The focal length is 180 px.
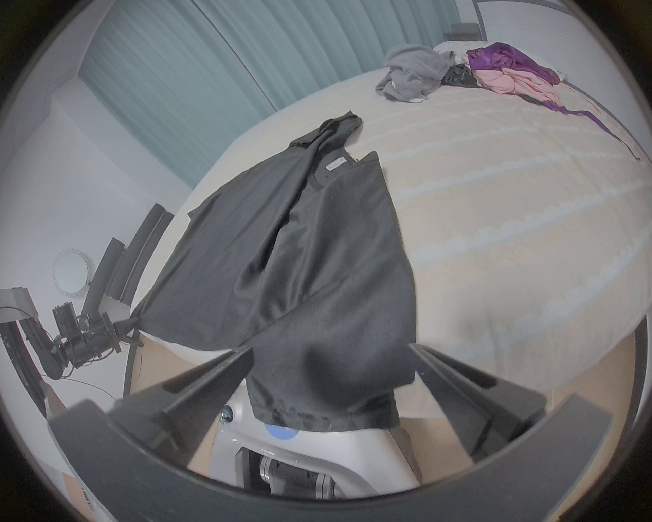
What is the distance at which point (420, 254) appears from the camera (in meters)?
0.132

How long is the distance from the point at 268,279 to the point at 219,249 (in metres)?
0.157

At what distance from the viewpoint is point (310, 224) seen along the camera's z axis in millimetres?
199

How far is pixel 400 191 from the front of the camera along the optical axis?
173mm

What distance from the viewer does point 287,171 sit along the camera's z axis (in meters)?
0.296

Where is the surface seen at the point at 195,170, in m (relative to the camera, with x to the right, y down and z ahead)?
(-1.616, -1.134, 1.734)

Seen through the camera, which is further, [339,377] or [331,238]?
[331,238]

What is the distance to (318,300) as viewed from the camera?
14.2 cm

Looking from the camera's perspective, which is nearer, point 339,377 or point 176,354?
point 339,377

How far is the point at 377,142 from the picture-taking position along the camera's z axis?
0.782 feet

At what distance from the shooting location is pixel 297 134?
414 millimetres

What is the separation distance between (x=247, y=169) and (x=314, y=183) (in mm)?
323

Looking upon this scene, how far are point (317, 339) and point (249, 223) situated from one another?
0.221 metres

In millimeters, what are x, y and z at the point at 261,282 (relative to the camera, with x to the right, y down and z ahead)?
(-69, 23, 183)

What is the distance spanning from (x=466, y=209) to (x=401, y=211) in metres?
0.062

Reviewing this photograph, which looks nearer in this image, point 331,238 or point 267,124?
point 331,238

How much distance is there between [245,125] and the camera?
4.330 feet

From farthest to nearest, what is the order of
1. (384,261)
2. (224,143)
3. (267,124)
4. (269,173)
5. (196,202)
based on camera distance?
(224,143)
(267,124)
(196,202)
(269,173)
(384,261)

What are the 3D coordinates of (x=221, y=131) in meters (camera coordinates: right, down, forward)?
(-1.034, -1.294, 1.337)

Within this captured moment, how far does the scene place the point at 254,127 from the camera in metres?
1.031

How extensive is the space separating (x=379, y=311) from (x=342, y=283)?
38 mm

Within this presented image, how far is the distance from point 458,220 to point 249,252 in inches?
9.44

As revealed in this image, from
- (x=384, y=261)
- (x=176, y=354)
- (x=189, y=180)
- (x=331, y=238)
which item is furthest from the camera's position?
(x=189, y=180)
